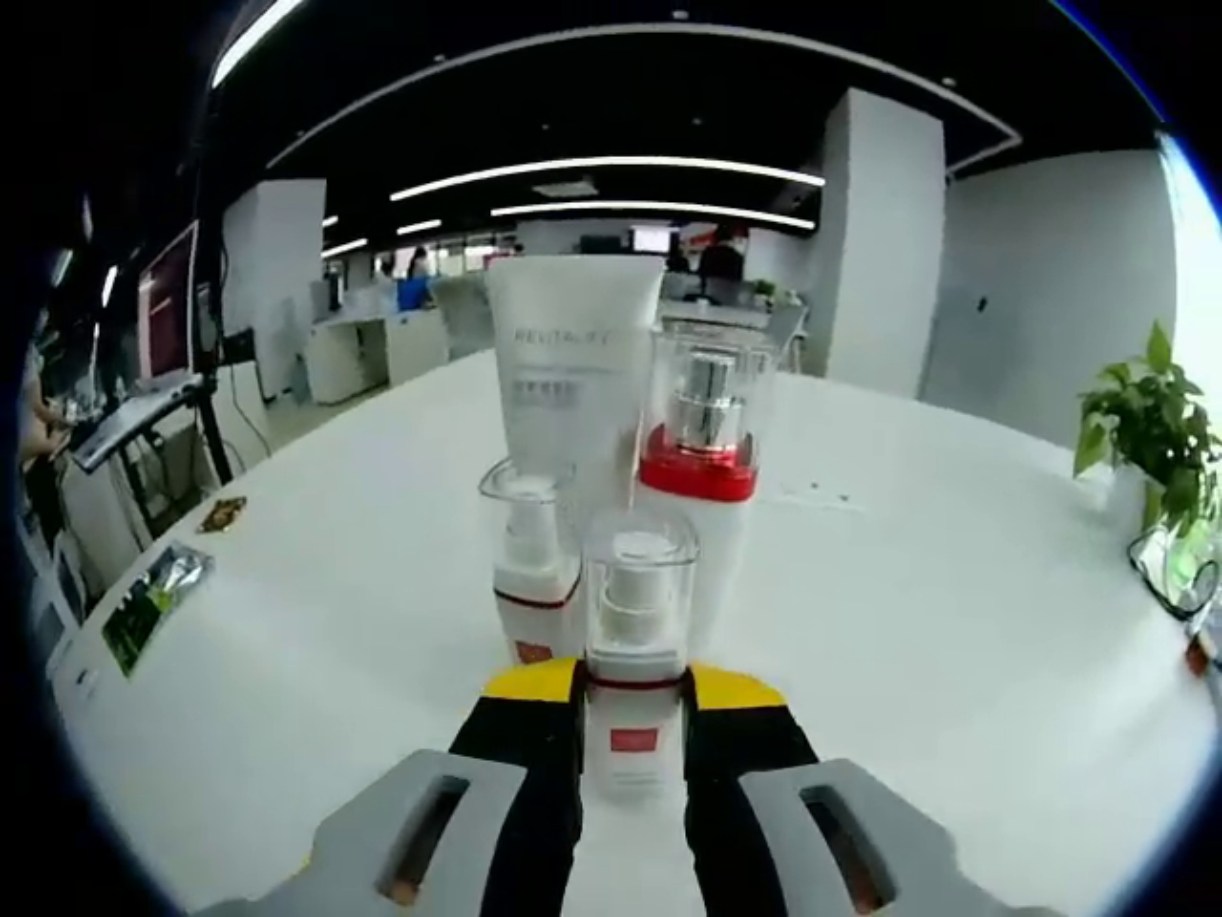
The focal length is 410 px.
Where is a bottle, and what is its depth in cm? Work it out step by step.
Pixel: (711, 381)
Opposite edges: (638, 479), (754, 495)
Apparent size = √((754 - 638)² + (495 - 479)²) = 117 px
Actual size ≈ 3.6 cm
Depth = focal length × actual size / apparent size = 410 × 3.6 / 117 = 12.6 cm
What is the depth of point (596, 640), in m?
0.095
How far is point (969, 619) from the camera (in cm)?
21.4
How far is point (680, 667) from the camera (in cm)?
9.7
